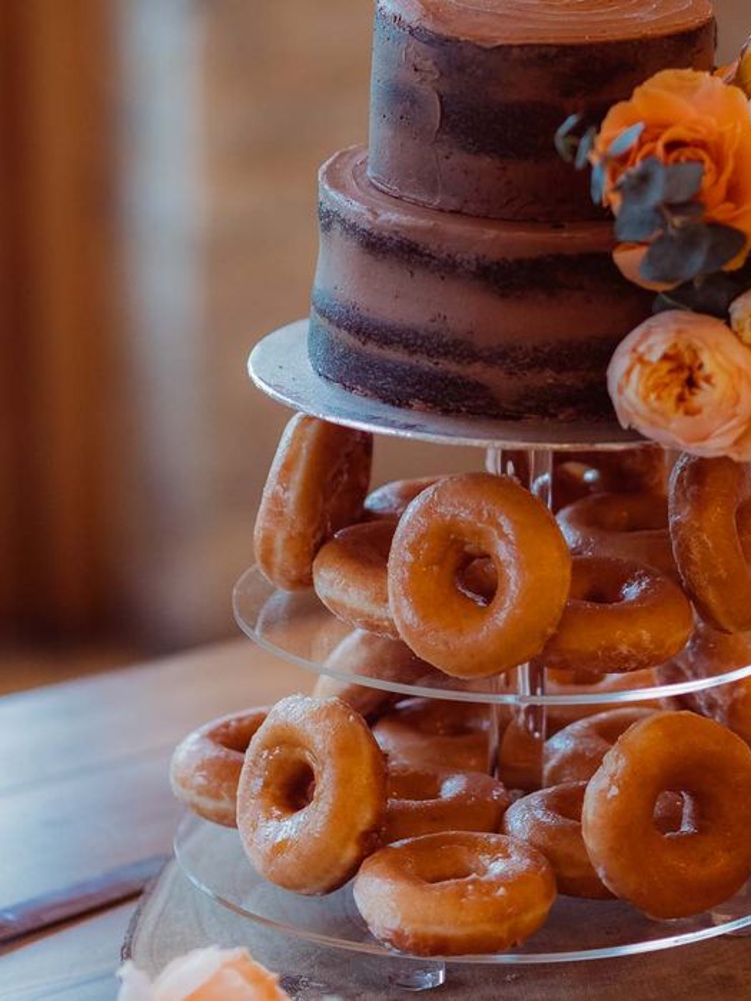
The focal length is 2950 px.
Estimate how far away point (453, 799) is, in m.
1.332
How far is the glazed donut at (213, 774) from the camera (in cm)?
137.3
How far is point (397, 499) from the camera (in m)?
1.412
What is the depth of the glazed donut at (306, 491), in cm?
134.7
